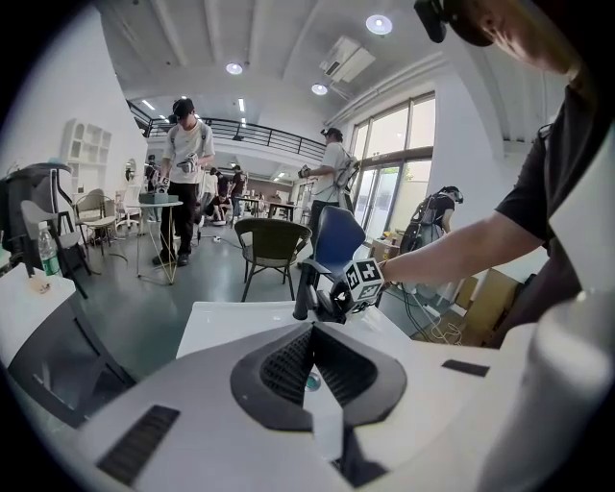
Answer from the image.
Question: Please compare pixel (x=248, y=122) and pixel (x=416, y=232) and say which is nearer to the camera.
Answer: pixel (x=416, y=232)

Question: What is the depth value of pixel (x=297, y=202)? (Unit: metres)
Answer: 5.91

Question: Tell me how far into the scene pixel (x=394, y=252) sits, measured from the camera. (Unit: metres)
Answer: 2.29

